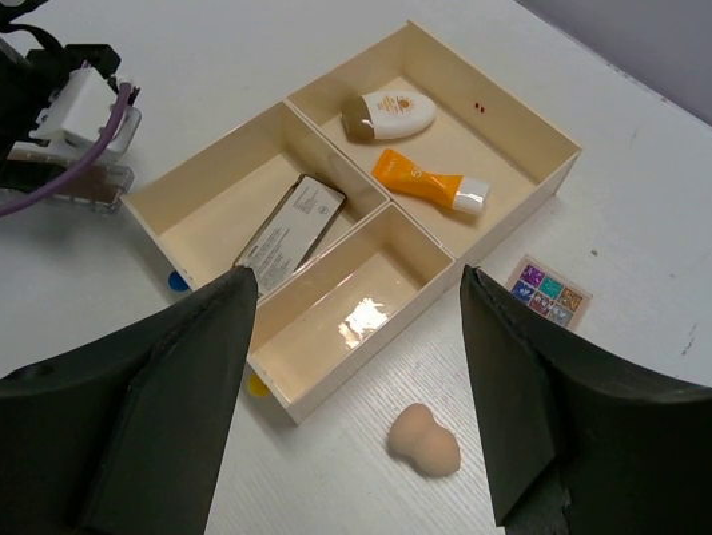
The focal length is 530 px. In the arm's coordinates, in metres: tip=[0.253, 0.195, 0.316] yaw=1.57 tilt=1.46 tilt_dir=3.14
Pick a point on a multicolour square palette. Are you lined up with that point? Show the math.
Multicolour square palette: pixel (537, 286)
Spot straight below the gripper: (357, 452)
Error right in the picture ≈ 0.158 m
Error up in the picture ≈ 0.139 m
Picture right, in the arm's axes = (cos(yaw), sin(yaw)) = (cos(1.57), sin(1.57)) = (0.001, 1.000)
Picture up, in the arm's axes = (-sin(yaw), cos(yaw)) = (-1.000, 0.001)
Move = error right × picture right + error up × picture up = 0.158 × (0.001, 1.000) + 0.139 × (-1.000, 0.001) = (-0.139, 0.158) m
Goal = tip + move = (0.253, 0.195) + (-0.139, 0.158) = (0.114, 0.353) m
Distance to move = √((-0.139)² + 0.158²) = 0.210 m
Lined up (within 0.02 m)? 0.210 ≥ 0.02, so no
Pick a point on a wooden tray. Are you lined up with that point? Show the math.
Wooden tray: pixel (396, 250)
Spot straight below the gripper: (357, 452)
Error right in the picture ≈ 0.030 m
Error up in the picture ≈ 0.168 m
Picture right, in the arm's axes = (cos(yaw), sin(yaw)) = (cos(1.57), sin(1.57)) = (0.001, 1.000)
Picture up, in the arm's axes = (-sin(yaw), cos(yaw)) = (-1.000, 0.001)
Move = error right × picture right + error up × picture up = 0.030 × (0.001, 1.000) + 0.168 × (-1.000, 0.001) = (-0.168, 0.030) m
Goal = tip + move = (0.253, 0.195) + (-0.168, 0.030) = (0.085, 0.225) m
Distance to move = √((-0.168)² + 0.030²) = 0.171 m
Lined up (within 0.02 m)? 0.171 ≥ 0.02, so no
